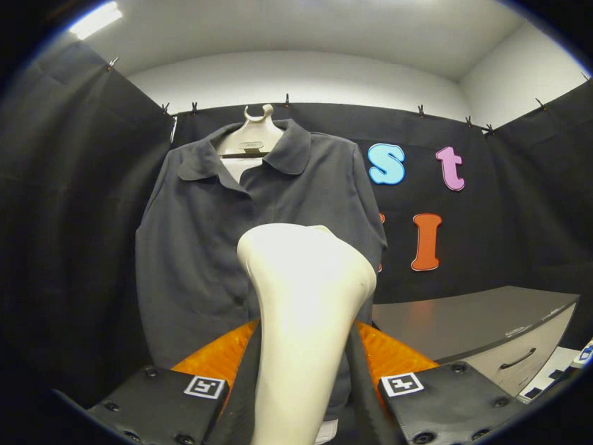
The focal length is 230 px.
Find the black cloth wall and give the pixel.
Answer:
(58, 210)

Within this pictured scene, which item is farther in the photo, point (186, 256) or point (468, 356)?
point (186, 256)

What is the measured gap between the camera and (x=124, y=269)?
0.812m

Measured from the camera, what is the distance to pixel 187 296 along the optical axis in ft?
1.200

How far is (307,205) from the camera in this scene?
0.406 meters

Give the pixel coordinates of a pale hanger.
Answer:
(253,136)

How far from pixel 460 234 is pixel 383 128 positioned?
82.2 centimetres

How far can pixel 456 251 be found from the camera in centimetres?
106.2

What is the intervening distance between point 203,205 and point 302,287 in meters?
0.339

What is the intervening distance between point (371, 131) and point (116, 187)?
133.9cm

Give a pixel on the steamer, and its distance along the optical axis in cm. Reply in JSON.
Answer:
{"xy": [303, 317], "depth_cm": 11.3}

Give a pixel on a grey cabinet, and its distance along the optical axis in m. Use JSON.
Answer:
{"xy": [484, 324], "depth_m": 0.312}

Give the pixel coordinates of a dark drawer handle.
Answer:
[516,360]

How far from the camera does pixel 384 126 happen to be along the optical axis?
3.868 feet

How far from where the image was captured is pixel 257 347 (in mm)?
102

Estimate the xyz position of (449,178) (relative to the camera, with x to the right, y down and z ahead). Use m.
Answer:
(0.873, -0.293, 1.105)

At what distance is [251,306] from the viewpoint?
361 mm

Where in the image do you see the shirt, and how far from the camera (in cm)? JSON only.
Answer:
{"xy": [214, 246], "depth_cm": 39.0}

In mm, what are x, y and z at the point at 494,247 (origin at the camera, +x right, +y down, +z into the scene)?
(1197, 164, 1025)

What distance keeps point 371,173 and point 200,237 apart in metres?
0.973

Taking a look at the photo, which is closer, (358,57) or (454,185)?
(454,185)

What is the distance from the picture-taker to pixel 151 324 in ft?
1.068

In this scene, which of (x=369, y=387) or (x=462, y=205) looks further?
(x=462, y=205)
